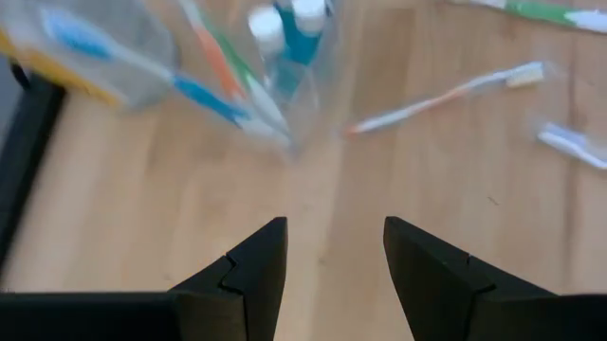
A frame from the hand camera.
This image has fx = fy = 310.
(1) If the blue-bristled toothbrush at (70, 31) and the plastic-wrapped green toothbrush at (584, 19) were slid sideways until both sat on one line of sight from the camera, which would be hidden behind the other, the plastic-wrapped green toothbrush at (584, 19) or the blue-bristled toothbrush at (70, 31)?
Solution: the plastic-wrapped green toothbrush
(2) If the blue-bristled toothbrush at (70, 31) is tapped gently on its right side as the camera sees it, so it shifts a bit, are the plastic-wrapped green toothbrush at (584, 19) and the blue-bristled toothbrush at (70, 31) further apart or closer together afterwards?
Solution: further apart
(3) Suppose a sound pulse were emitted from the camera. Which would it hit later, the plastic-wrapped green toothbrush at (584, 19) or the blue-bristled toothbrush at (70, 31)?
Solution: the plastic-wrapped green toothbrush
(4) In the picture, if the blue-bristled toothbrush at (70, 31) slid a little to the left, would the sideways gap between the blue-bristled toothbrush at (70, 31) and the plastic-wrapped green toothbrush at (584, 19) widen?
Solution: yes
